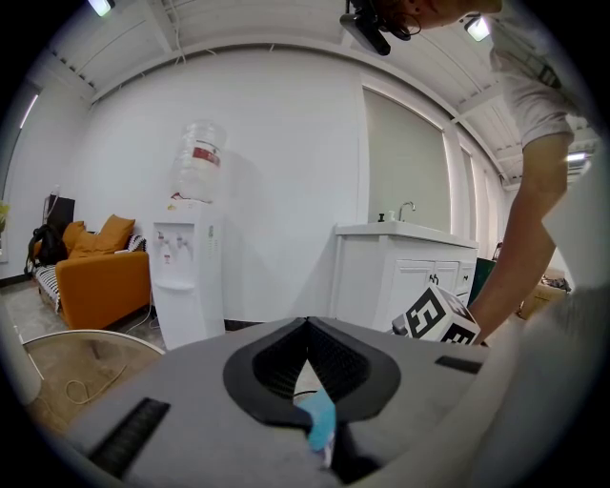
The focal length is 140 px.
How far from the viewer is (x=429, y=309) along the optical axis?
126 mm

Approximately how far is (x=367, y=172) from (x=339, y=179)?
263 millimetres

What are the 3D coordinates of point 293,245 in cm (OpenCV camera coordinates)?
(-8.9, 1.2, 94.9)

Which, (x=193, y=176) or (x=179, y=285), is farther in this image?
(x=193, y=176)

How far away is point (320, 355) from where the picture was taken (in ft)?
0.271

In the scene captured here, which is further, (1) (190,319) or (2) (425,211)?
(2) (425,211)

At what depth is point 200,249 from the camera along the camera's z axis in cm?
58.2

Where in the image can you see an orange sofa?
[95,282]

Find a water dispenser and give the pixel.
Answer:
(186,273)

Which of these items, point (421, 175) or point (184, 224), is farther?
point (421, 175)

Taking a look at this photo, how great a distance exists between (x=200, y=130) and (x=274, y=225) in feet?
2.353

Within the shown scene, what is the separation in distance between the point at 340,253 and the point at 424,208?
1.209 m

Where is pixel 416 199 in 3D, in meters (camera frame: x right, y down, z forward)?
(1.170, -0.468, 1.272)

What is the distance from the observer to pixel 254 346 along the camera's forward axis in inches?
2.40

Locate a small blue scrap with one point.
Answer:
(317,425)

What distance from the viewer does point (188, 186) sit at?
0.585m

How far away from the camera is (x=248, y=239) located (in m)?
0.891

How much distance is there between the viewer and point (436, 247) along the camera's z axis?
54.9 cm

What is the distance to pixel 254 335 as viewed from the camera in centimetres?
7.4

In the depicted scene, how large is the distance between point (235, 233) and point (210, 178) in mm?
363
